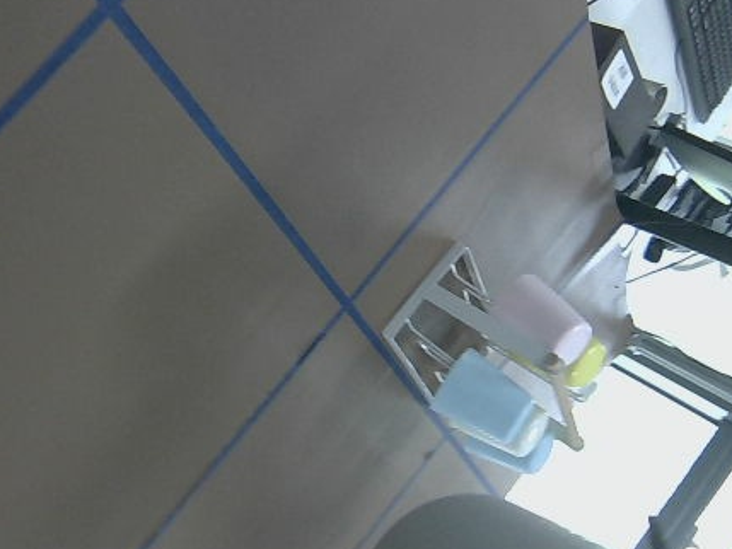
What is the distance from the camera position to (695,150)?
3.448ft

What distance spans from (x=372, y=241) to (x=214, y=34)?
11.27 inches

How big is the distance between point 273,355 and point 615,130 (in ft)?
2.135

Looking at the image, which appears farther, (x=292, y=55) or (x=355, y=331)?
(x=355, y=331)

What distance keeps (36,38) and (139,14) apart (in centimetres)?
6.6

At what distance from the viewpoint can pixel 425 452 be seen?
3.481ft

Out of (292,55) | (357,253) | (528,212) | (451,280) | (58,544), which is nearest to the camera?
(292,55)

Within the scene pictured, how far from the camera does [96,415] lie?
0.584 meters

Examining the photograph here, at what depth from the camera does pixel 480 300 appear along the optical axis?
968 millimetres

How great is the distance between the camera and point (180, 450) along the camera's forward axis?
0.676 metres

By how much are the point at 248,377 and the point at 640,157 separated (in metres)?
0.846

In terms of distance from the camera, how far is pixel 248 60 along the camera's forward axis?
543 millimetres

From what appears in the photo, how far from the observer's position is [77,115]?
46.5 cm

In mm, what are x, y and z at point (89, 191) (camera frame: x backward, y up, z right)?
(-494, 53, -175)

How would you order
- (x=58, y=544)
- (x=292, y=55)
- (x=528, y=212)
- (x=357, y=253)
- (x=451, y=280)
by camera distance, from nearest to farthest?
(x=292, y=55), (x=58, y=544), (x=357, y=253), (x=451, y=280), (x=528, y=212)

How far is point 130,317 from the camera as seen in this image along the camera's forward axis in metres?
0.565

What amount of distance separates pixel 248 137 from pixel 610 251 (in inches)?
30.83

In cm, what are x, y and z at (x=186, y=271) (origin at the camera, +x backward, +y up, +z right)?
(-58.8, 0.2, -13.4)

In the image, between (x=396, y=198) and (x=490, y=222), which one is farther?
(x=490, y=222)

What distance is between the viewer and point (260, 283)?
655mm

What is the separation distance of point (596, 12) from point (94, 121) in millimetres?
793

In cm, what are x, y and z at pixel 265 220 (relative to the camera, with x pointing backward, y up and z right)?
(-62.7, 4.3, -8.0)
